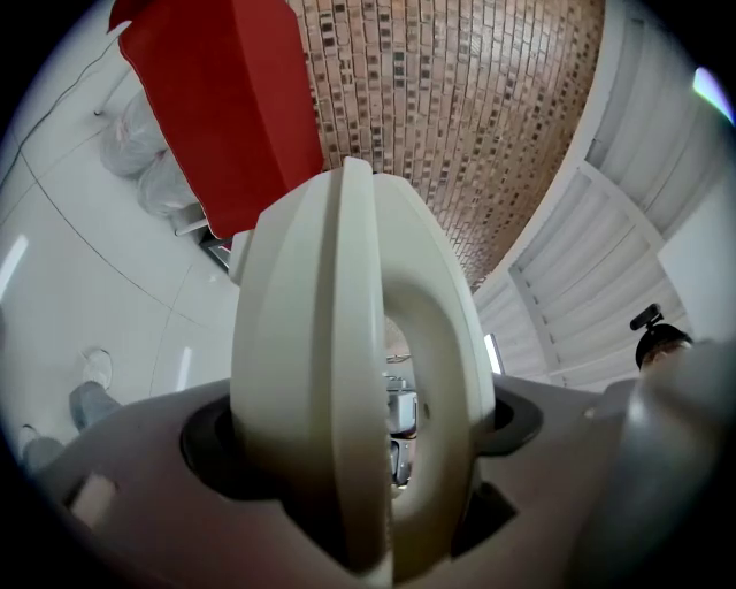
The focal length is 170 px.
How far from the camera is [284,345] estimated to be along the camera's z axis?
6.1 cm

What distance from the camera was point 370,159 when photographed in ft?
2.945

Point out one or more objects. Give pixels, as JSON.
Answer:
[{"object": "red table", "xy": [224, 108]}]
